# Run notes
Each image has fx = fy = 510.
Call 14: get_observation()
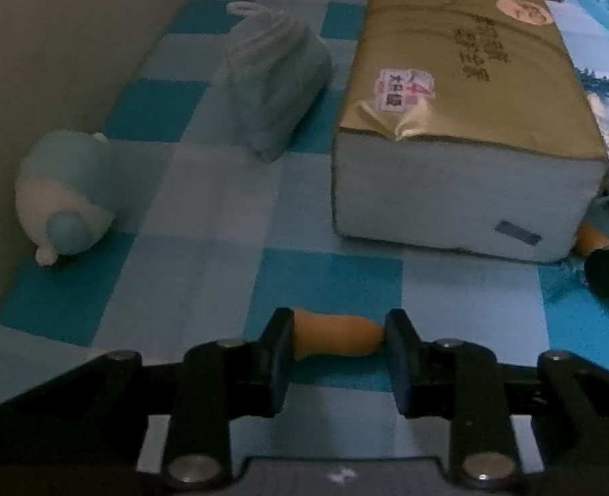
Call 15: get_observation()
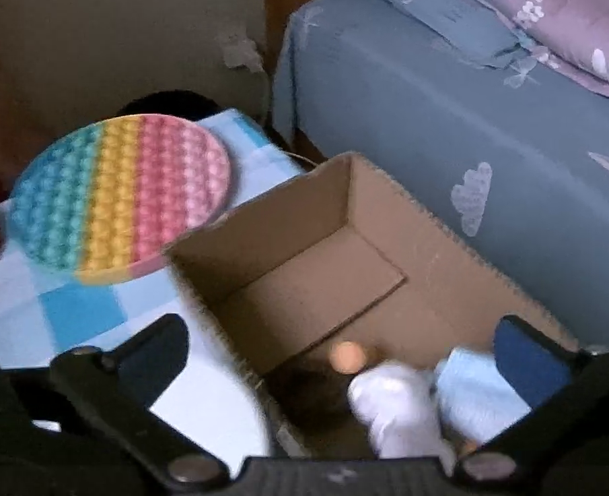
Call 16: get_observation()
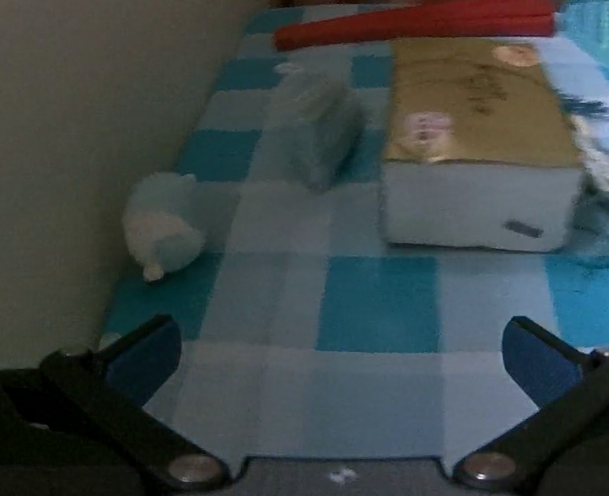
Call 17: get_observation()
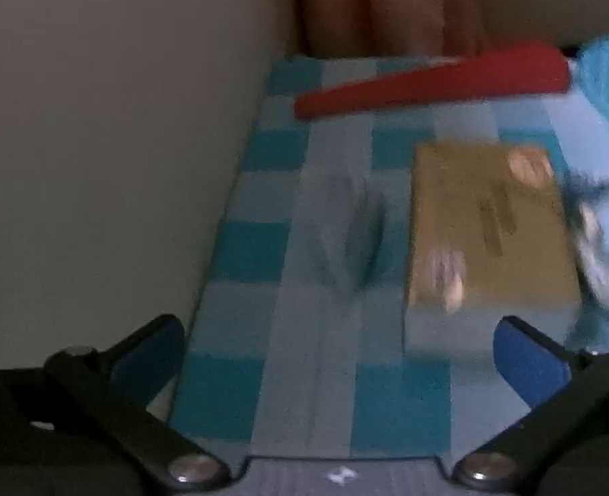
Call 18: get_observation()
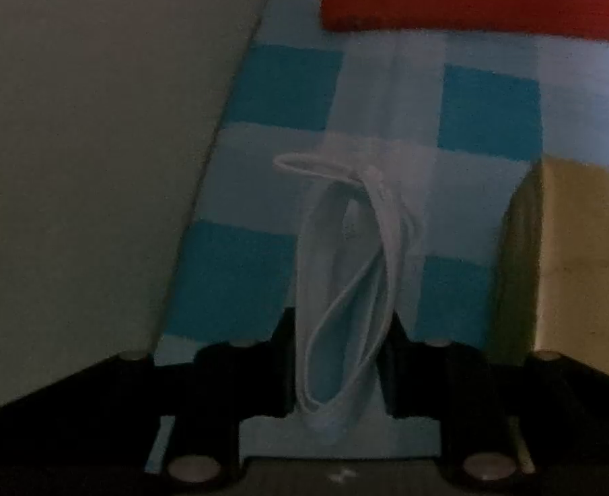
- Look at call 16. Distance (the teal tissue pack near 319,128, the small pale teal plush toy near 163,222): 10.1 cm
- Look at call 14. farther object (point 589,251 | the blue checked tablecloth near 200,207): the blue checked tablecloth near 200,207
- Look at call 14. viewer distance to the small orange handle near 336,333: 15.0 cm
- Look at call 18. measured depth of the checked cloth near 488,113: 23.7 cm
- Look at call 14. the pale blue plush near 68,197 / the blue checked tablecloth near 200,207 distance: 5.9 cm
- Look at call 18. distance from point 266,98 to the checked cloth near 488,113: 11.5 cm
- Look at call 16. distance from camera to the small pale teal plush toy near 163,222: 22.8 cm
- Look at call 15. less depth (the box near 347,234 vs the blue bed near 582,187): the box
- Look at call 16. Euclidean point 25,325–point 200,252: 10.7 cm
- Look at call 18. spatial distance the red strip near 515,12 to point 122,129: 22.4 cm
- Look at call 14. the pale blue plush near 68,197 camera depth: 17.0 cm
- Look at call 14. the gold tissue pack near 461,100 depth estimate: 15.6 cm
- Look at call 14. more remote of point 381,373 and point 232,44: point 232,44
